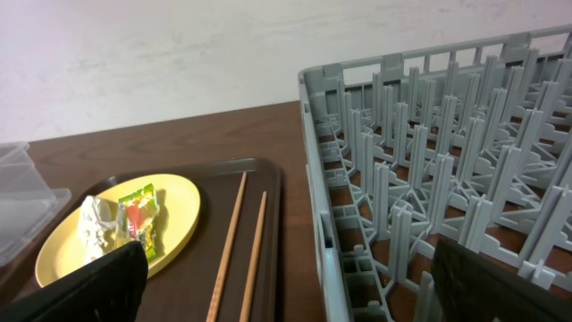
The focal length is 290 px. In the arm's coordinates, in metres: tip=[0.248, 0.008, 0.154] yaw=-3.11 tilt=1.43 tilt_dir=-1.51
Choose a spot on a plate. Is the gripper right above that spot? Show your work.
Plate: pixel (174, 201)
Where the gripper would land: below the picture
Error right in the picture ≈ -0.175 m
Error up in the picture ≈ 0.228 m
Picture right, in the arm's axes = (cos(yaw), sin(yaw)) = (cos(-3.11), sin(-3.11)) = (-1.000, -0.032)
Picture up, in the arm's axes = (-sin(yaw), cos(yaw)) = (0.032, -1.000)
Move = error right · picture right + error up · picture up = -0.175 · (-1.000, -0.032) + 0.228 · (0.032, -1.000) = (0.182, -0.222) m
Goal = tip + move = (0.248, 0.008) + (0.182, -0.222) = (0.430, -0.214) m
Length of the move = √(0.182² + (-0.222)²) = 0.287 m
Lined up (within 0.02 m)? 0.287 ≥ 0.02, so no
